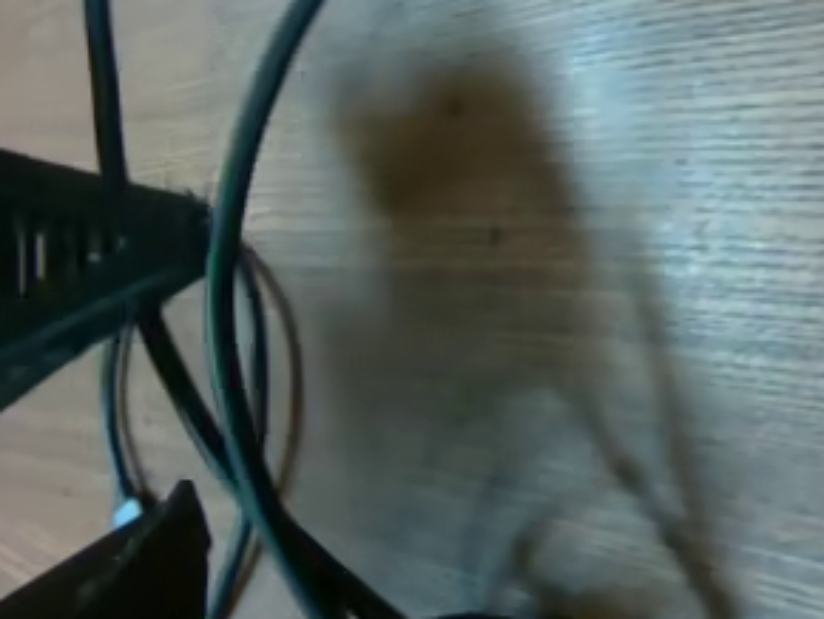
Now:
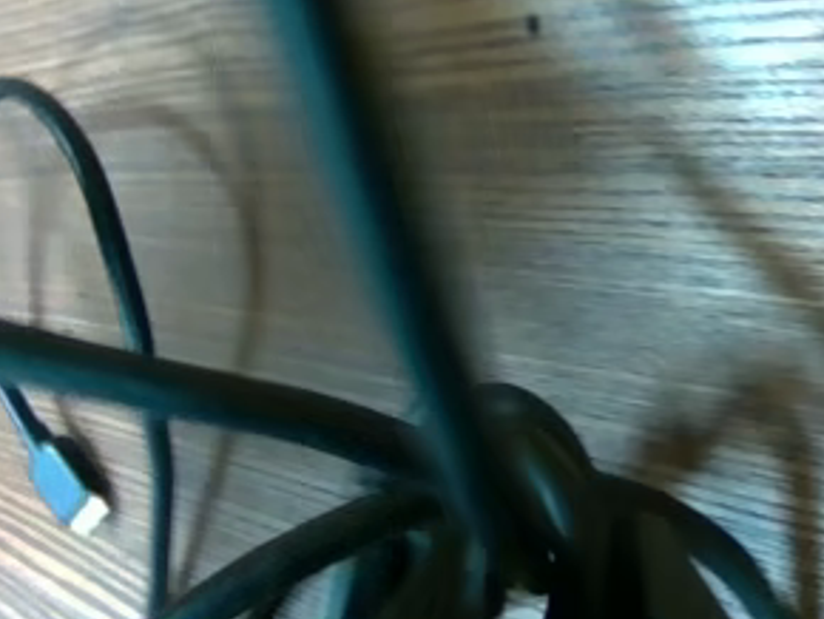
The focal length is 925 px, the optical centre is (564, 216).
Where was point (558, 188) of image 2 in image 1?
[506, 340]
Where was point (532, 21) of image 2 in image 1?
[494, 231]
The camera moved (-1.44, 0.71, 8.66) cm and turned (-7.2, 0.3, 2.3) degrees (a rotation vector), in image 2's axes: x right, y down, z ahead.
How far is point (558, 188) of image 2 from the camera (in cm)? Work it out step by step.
In image 1: (506, 340)
Lens distortion: small
With the camera's turn undone = (506, 340) rotated by (7.2, -0.3, -2.3) degrees = (504, 225)
Parallax in x = 504 - 558 = -54 px
Pixels from centre = 504 - 564 = -60 px
Depth = (focal length * move right - pixels from centre * move ahead) / parallax = (925 * (-1.44) - (-60) * 8.66) / (-54) = (-1332 - (-519.6)) / (-54) = -812.4 / (-54) = 15.0 cm
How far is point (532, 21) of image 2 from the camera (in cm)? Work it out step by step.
In image 1: (494, 231)
Lens distortion: small
With the camera's turn undone = (494, 231) rotated by (7.2, -0.3, -2.3) degrees = (487, 117)
Parallax in y = 117 - 21 = 96 px
Pixels from centre = 117 - 216 = -99 px
Depth = (focal length * move down - pixels from centre * move ahead) / parallax = (925 * 0.71 - (-99) * 8.66) / 96 = (656.75 - (-857.34)) / 96 = 1514.09 / 96 = 15.8 cm
